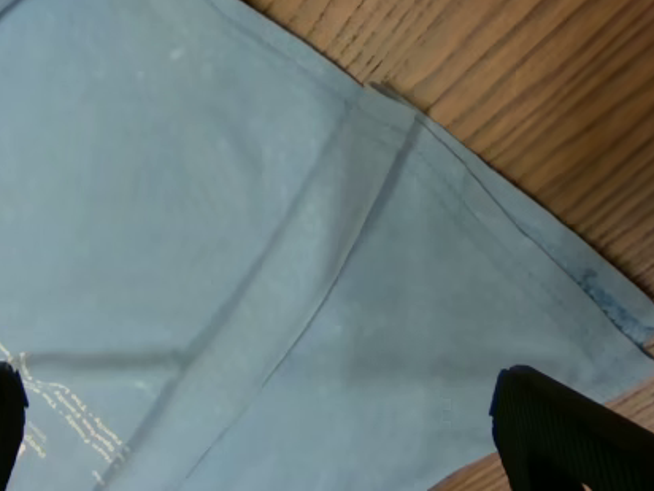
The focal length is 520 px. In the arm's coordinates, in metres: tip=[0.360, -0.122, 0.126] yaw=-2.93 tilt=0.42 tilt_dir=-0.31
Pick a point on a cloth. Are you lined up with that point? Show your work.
Cloth: at (172, 221)
Going straight down, the gripper lands at: (372, 220)
Gap right in the picture ≈ -0.097 m
Gap up in the picture ≈ -0.011 m
Picture right, in the arm's axes = (cos(yaw), sin(yaw)) = (cos(-2.93), sin(-2.93)) = (-0.978, -0.210)
Picture up, in the arm's axes = (-sin(yaw), cos(yaw)) = (0.210, -0.978)
Move = gap right × picture right + gap up × picture up = -0.097 × (-0.978, -0.210) + (-0.011) × (0.210, -0.978) = (0.093, 0.031) m
Target = tip + move = (0.360, -0.122) + (0.093, 0.031) = (0.453, -0.091) m
Length of the move = √(0.093² + 0.031²) = 0.098 m
Lined up (within 0.02 m)? 0.098 ≥ 0.02, so no
